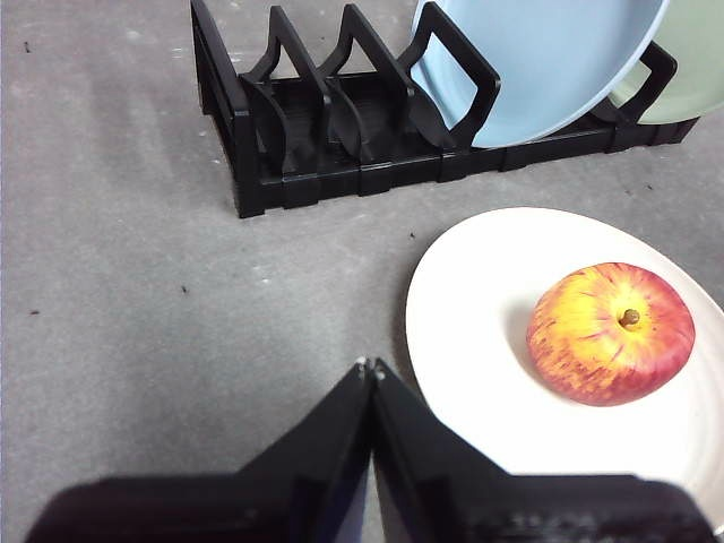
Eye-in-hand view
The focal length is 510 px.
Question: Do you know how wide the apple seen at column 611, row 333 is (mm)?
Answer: 77 mm

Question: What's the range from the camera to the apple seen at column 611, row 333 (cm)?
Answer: 24.2 cm

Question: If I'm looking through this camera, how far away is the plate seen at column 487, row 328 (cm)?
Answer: 30.2 cm

